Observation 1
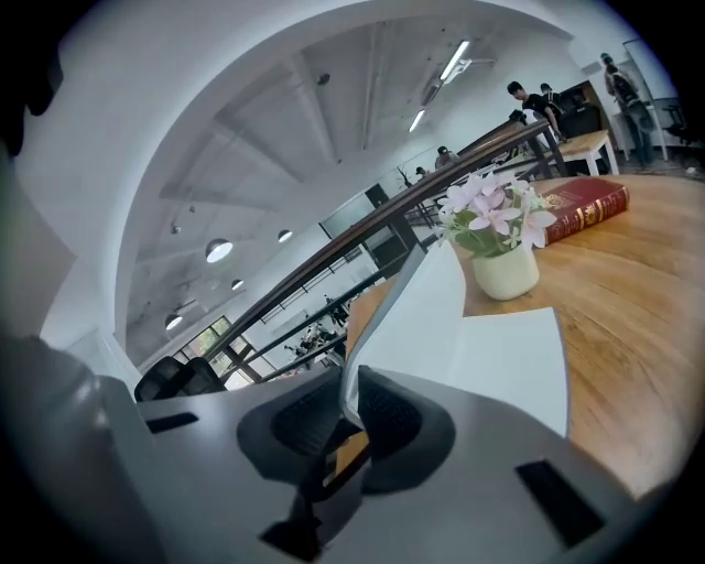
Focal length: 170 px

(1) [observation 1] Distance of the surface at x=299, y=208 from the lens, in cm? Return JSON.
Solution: {"answer_cm": 502}
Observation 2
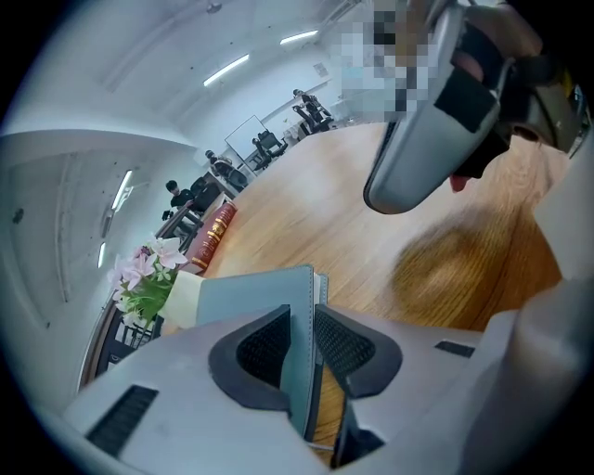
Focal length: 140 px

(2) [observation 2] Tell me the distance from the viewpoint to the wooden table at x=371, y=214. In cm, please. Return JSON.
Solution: {"answer_cm": 14}
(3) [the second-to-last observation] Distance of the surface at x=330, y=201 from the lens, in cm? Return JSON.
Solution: {"answer_cm": 505}
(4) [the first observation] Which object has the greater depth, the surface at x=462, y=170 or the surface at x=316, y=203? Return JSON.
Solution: {"answer": "surface at x=316, y=203"}
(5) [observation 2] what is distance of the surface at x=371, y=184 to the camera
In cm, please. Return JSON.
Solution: {"answer_cm": 7}
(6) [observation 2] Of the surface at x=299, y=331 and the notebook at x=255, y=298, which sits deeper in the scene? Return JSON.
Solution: {"answer": "notebook at x=255, y=298"}
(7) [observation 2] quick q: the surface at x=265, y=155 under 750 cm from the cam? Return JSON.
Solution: {"answer": true}
